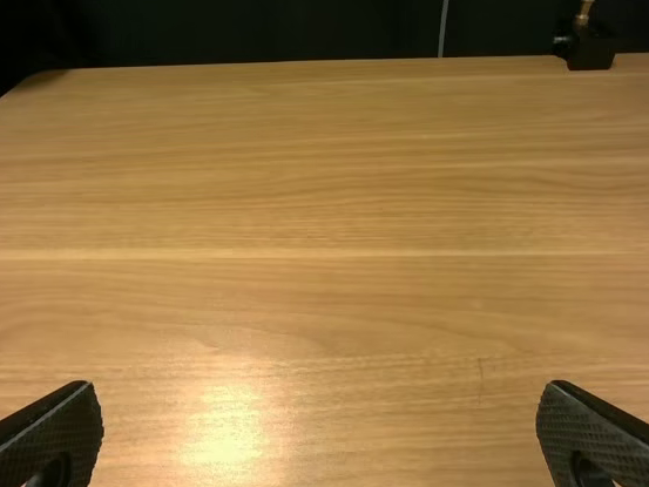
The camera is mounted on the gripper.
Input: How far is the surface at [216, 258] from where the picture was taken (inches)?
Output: 12.3 inches.
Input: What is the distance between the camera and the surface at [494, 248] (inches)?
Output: I'd say 12.3 inches.
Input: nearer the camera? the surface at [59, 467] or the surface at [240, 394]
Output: The surface at [59, 467] sits closer.
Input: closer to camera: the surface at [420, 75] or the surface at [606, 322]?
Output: The closer one is the surface at [606, 322].
